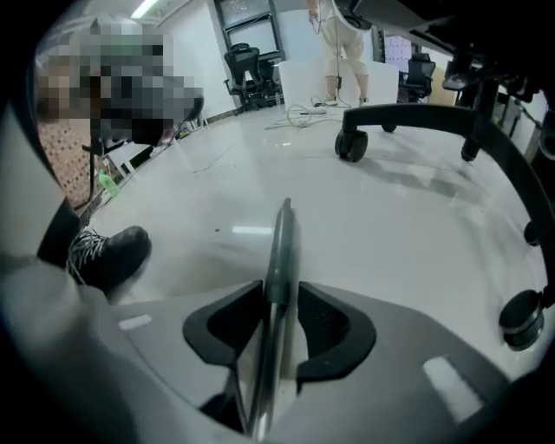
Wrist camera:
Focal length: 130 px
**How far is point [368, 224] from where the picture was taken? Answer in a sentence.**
The range from the camera to point [368, 224] is 0.146 meters.

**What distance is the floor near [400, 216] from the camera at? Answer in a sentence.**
From the viewpoint of this photo, the floor near [400, 216] is 0.143 meters away.

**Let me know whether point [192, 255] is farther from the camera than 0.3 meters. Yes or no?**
No.

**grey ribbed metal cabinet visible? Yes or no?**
No.

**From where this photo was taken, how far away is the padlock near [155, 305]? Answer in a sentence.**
I don't see the padlock anywhere in the frame.

